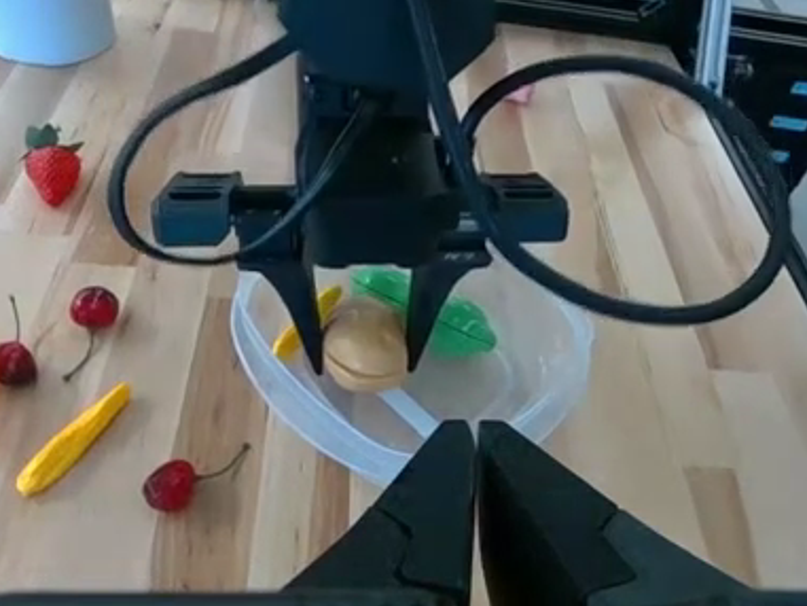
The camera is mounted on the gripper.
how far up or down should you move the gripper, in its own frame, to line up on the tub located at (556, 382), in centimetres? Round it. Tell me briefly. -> The gripper should go 11 cm down.
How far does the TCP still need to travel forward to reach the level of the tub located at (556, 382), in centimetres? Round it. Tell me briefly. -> 27 cm ahead.
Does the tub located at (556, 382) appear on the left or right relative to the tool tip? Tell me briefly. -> Confirmed: right.
